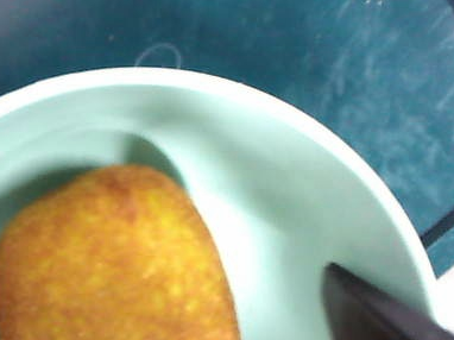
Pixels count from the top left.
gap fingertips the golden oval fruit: 1.5 centimeters
